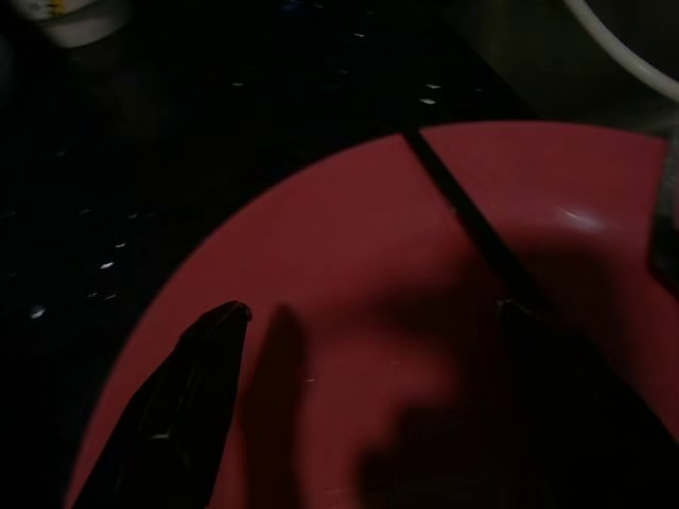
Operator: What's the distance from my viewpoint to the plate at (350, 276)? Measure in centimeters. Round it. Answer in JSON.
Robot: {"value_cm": 14}
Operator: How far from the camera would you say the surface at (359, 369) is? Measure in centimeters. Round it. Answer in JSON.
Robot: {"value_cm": 13}
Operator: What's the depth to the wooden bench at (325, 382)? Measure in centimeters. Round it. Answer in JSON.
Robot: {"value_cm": null}
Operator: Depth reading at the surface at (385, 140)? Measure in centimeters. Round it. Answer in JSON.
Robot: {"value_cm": 16}
